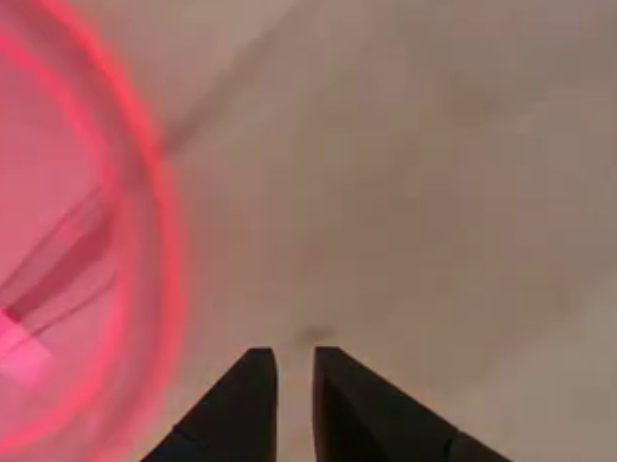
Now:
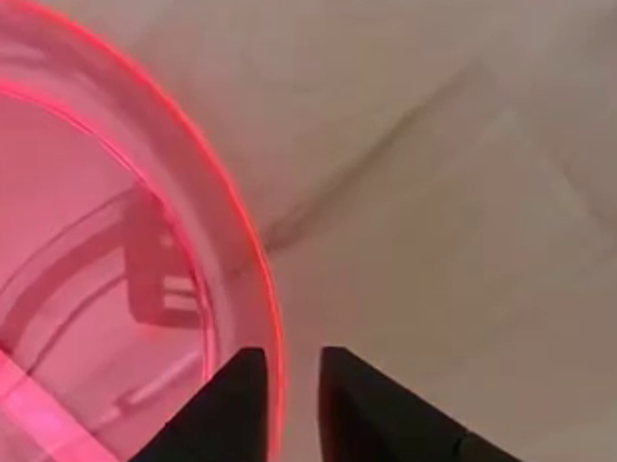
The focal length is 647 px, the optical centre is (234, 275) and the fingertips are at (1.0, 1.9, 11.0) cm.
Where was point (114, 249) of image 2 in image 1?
[39, 160]
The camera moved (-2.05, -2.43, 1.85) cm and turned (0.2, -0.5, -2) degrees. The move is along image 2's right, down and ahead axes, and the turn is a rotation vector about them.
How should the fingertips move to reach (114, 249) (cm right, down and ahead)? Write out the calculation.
In image 1: (39, 160)
Lens distortion: small
Corrected for the turn = (39, 160) rotated by (-0.2, 0.5, 2) degrees = (49, 156)
Disparity in y = 156 - 249 = -93 px
Pixels from centre = 156 - 275 = -119 px
Depth = (focal length * move down - pixels from centre * move ahead) / disparity = (647 * (-2.43) - (-119) * 1.85) / (-93) = (-1572.21 - (-220.15)) / (-93) = -1352.06 / (-93) = 14.5 cm
Right of the camera = (x - centre x) * depth / focal length = (114 - 234) * 14.5 / 647 = -2.7 cm
Down from the camera = (y - centre y) * depth / focal length = (249 - 275) * 14.5 / 647 = -0.6 cm
Offset = (right, down, depth) - fingertips = (-2.7, -0.6, 14.5) - (1.0, 1.9, 11.0) = (-3.7, -2.5, 3.5) cm
Would closing now pinch that exact spot? no
